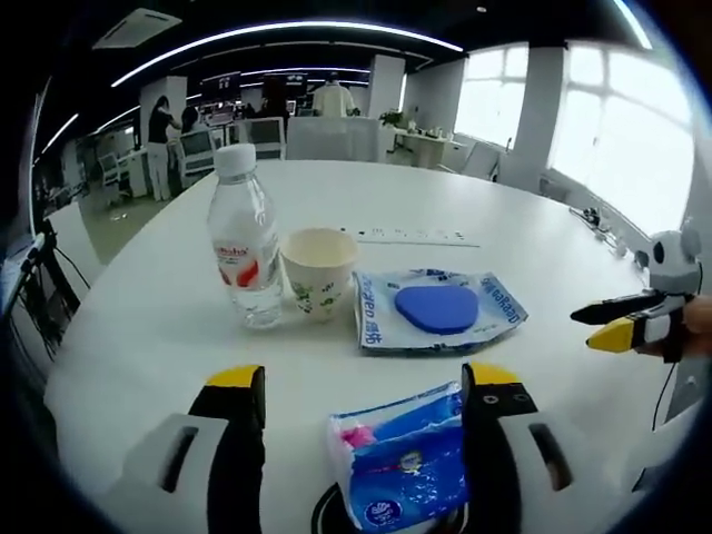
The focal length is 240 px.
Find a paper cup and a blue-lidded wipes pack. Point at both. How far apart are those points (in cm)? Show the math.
Paper cup: pixel (317, 255), depth ≈ 22.4 cm
Blue-lidded wipes pack: pixel (396, 451), depth ≈ 10.9 cm
Difference in the image plane ≈ 13.9 cm
Depth difference = 22.4 - 10.9 = 11.5 cm
Total distance = sqrt(difference in the image plane^2 + depth difference^2) = sqrt(13.9^2 + 11.5^2) = 18.0 cm
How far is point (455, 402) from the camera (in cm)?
17.0
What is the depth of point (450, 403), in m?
0.168
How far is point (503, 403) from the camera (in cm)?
6.9
